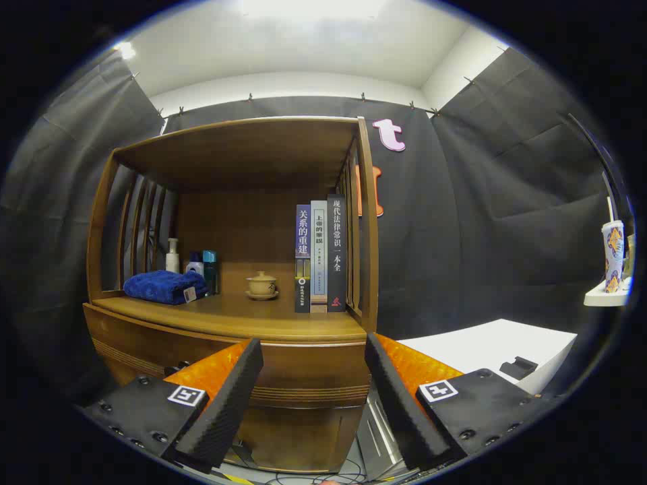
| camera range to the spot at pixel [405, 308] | 95.8 cm |
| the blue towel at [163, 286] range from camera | 39.4 cm |
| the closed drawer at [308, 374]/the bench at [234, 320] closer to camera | the closed drawer |
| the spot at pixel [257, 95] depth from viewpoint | 119.1 cm |
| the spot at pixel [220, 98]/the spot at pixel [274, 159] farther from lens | the spot at pixel [220, 98] |
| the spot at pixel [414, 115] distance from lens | 115.3 cm |
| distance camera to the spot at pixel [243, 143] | 41.5 cm |
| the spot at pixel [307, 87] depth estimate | 121.4 cm |
